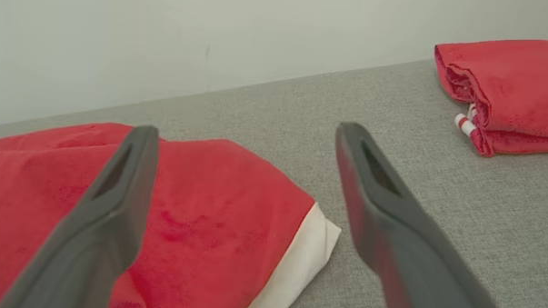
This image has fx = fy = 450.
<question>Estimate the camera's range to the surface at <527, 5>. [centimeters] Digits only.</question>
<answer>58.1</answer>
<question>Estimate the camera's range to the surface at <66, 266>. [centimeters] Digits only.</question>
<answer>7.1</answer>
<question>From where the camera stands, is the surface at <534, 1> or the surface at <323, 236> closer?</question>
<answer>surface at <323, 236></answer>
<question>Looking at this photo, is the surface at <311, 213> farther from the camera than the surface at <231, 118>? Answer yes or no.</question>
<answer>no</answer>
